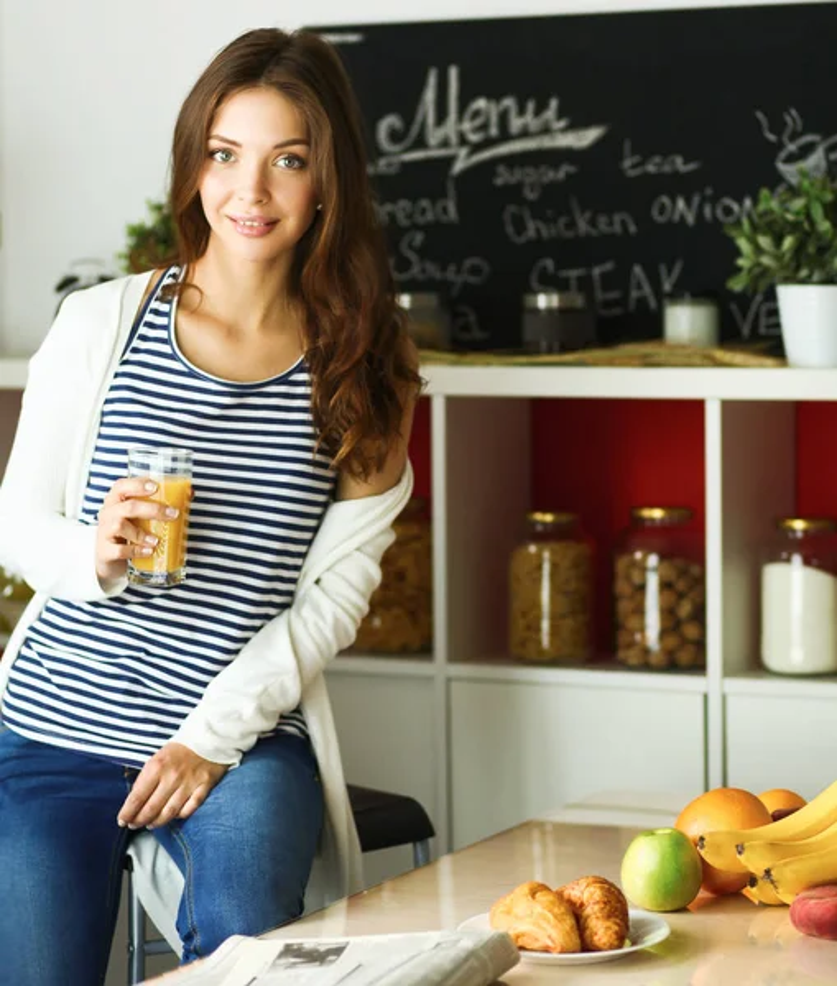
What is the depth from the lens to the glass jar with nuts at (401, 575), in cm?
402.3
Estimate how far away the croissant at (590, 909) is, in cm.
291.5
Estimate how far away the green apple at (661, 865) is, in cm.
300.7
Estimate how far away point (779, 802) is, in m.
3.179
